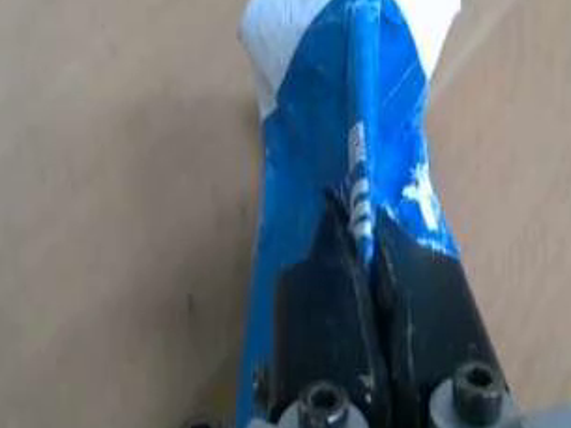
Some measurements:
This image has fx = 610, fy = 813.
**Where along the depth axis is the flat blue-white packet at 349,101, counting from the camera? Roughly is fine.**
about 0.13 meters

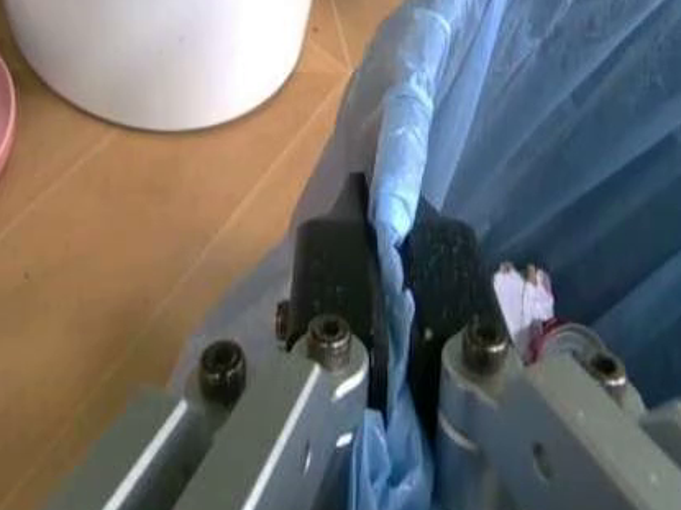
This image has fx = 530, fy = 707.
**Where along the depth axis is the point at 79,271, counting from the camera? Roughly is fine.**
about 0.47 meters

